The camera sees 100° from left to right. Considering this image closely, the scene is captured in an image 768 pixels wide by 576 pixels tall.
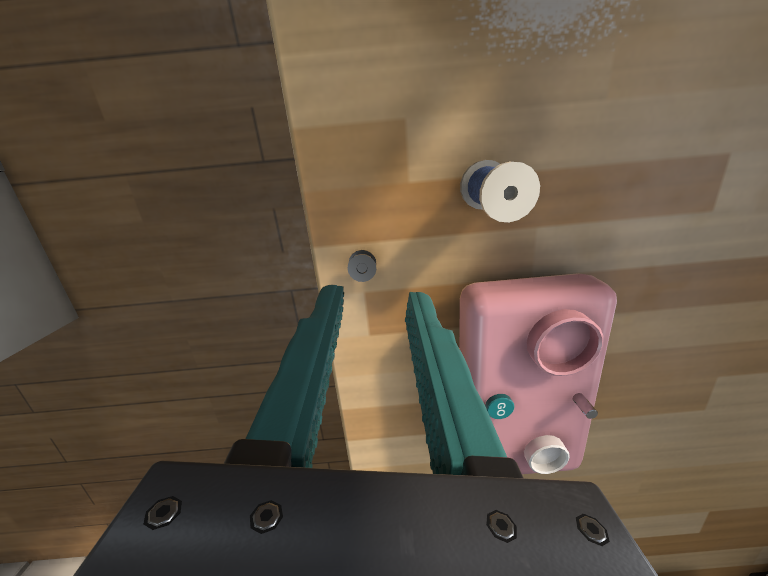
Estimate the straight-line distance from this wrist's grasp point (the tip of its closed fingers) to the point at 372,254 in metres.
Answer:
0.076

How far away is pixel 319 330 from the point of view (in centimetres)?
12.0

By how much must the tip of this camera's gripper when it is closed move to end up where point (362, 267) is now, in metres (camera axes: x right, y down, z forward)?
(-0.011, -0.023, 0.061)

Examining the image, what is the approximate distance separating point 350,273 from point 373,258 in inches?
0.83

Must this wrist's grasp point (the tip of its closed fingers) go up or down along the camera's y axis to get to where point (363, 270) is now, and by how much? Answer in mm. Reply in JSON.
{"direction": "up", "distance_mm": 20}

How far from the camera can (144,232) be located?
1098 mm

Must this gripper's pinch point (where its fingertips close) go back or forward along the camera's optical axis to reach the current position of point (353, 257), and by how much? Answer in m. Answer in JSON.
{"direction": "forward", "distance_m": 0.057}

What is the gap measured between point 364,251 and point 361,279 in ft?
0.068

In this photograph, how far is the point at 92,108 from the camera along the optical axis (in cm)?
95.3

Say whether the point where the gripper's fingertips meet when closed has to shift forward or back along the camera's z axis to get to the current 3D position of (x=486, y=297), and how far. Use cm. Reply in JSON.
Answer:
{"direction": "forward", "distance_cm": 4.2}

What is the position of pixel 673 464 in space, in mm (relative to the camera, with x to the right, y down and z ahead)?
(299, 182, 334)

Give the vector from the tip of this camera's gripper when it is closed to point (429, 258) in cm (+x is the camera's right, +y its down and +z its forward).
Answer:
(3.8, -3.0, 7.2)

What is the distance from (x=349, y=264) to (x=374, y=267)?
18 millimetres

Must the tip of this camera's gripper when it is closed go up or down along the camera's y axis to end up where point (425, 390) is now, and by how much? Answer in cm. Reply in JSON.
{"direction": "down", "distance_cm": 2.6}

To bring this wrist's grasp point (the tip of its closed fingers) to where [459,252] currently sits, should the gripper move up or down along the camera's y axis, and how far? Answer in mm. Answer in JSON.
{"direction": "up", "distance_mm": 34}

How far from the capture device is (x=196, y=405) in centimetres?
139.0

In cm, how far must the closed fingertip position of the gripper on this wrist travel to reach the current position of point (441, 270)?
9.2

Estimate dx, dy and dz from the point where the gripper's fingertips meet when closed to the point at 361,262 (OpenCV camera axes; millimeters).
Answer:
(-11, -26, 59)

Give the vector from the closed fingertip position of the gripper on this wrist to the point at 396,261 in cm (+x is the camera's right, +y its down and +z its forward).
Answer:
(1.4, -2.8, 7.2)

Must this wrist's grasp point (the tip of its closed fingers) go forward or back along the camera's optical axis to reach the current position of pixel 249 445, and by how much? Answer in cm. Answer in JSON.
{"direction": "back", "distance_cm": 9.9}
